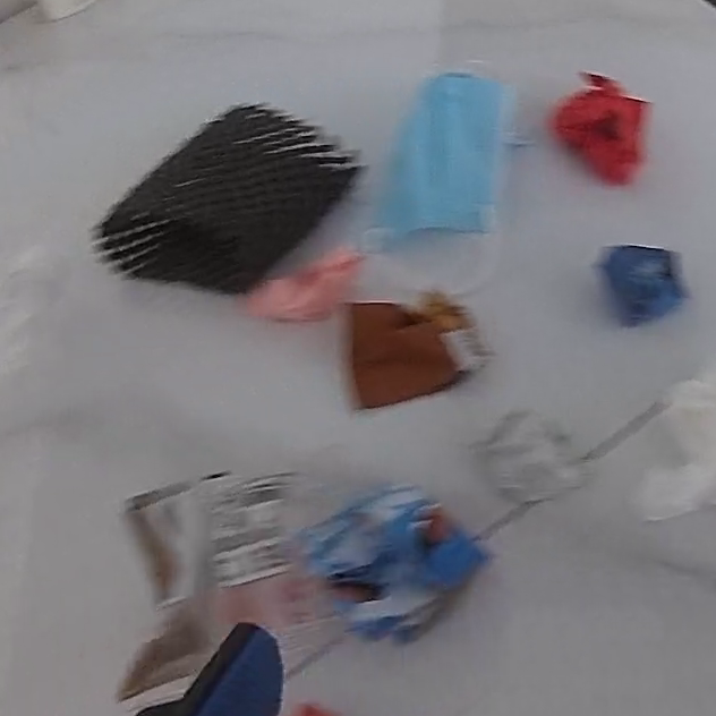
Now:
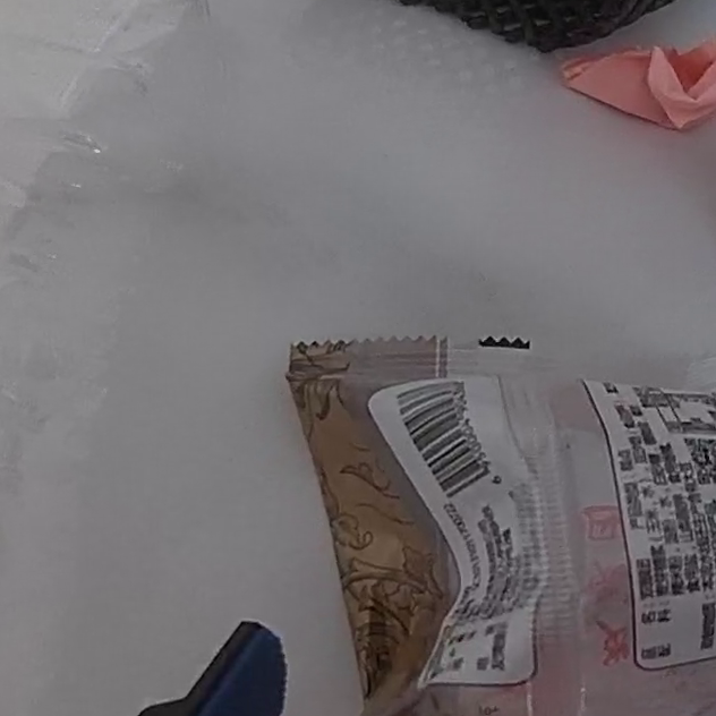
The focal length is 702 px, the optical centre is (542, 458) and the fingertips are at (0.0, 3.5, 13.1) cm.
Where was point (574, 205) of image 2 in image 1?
[252, 383]
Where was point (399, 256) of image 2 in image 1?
[169, 434]
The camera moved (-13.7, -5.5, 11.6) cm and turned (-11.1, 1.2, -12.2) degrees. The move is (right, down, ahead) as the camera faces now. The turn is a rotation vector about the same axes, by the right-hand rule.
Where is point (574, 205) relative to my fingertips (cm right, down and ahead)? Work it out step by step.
Same point in image 1: (252, 383)
Lens distortion: too large to triangulate
Depth ≈ 17.7 cm
Right of the camera ≈ 0.9 cm
Down from the camera ≈ -6.7 cm
From the fingertips = (right, down, depth) − fingertips = (0.9, -6.7, 17.7) − (0.0, 3.5, 13.1) = (0.9, -10.2, 4.6) cm
Is that point where the fingertips would close? no
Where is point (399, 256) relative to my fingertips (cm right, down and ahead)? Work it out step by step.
Same point in image 1: (169, 434)
Lens distortion: too large to triangulate
Depth ≈ 16.3 cm
Right of the camera ≈ -3.5 cm
Down from the camera ≈ -4.9 cm
From the fingertips = (right, down, depth) − fingertips = (-3.5, -4.9, 16.3) − (0.0, 3.5, 13.1) = (-3.5, -8.4, 3.2) cm
Is that point where the fingertips would close? no
